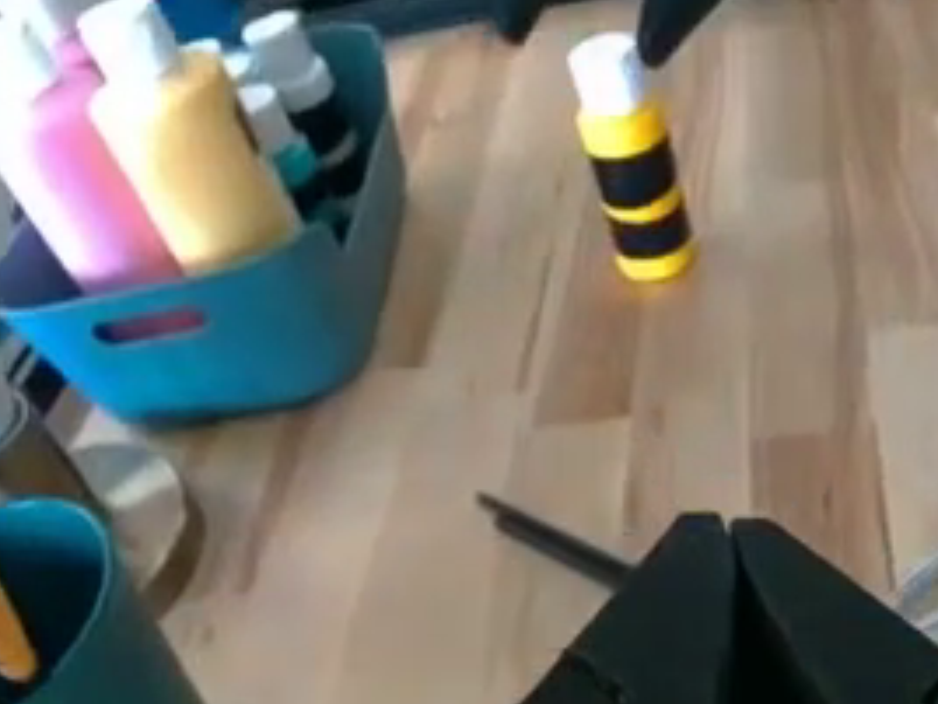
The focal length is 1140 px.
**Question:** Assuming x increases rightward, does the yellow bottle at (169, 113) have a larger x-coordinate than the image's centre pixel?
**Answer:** No.

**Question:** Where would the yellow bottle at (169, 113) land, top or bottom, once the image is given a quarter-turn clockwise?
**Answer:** Top.

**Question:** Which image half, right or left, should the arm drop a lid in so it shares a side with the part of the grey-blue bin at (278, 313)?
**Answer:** Left.

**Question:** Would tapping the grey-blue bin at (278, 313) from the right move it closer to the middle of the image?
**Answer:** No.

